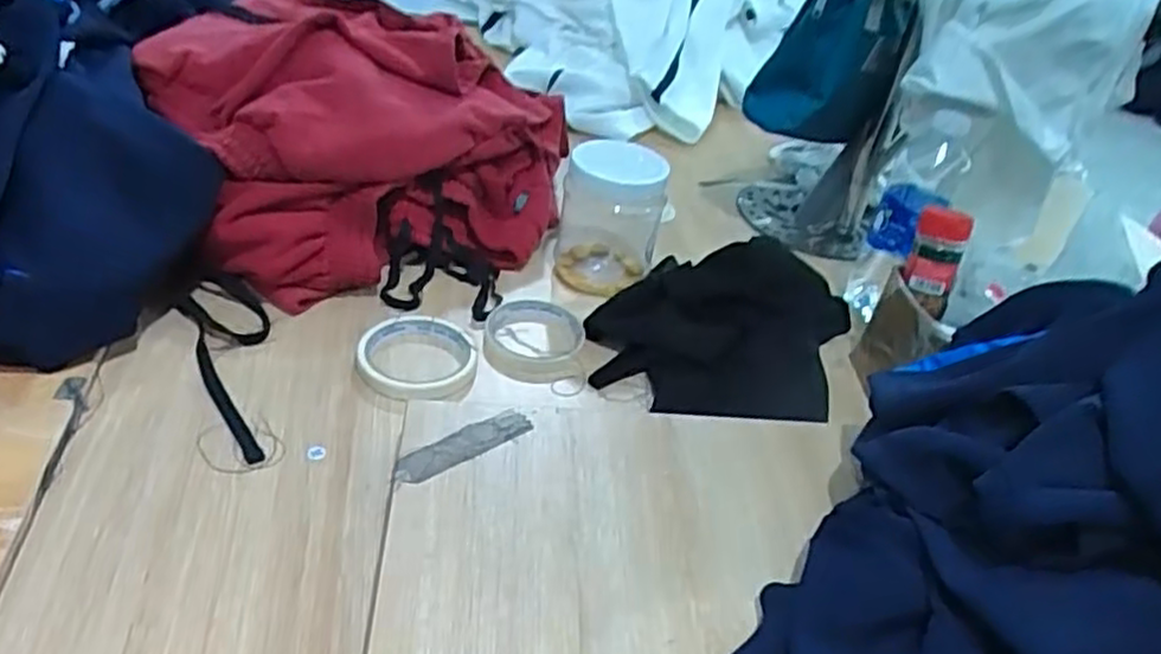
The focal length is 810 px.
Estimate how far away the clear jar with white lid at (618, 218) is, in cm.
76.9
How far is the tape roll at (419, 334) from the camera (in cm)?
65.8
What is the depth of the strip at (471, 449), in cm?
53.6
